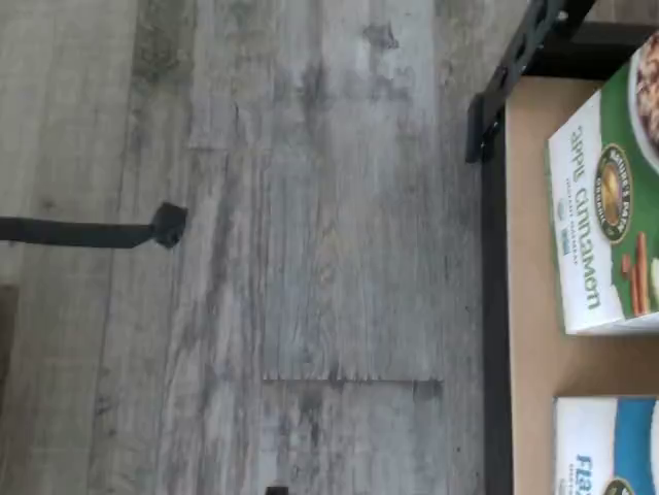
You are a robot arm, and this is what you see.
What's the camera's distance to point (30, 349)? 45.3 cm
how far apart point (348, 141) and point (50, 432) 30.5 cm
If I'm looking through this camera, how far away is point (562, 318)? 38.0 cm
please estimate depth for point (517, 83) 38.3 cm
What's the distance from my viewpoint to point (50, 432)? 43.9 cm
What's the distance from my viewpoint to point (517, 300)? 38.7 cm
